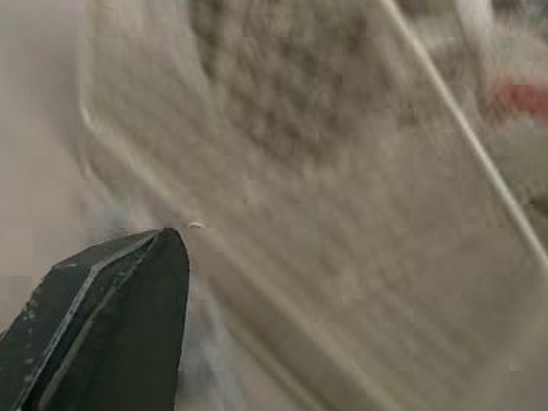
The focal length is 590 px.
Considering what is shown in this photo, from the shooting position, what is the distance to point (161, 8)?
23.3cm

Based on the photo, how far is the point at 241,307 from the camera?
9.18 inches

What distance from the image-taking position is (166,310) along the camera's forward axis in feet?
0.28

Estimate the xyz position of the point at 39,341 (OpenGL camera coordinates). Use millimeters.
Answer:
(-24, -14, -64)

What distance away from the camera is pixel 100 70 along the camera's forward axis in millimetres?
276

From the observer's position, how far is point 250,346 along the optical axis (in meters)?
0.22

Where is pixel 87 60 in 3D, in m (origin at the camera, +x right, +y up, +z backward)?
(-0.086, 0.068, -0.280)

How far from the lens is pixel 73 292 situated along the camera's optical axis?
7.1 centimetres

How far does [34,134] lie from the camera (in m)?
0.30

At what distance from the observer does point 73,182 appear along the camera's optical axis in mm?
273

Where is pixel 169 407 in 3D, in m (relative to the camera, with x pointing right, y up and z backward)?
(-0.014, -0.028, -0.084)

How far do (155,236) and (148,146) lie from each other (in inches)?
7.43

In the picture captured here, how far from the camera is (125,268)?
77 millimetres
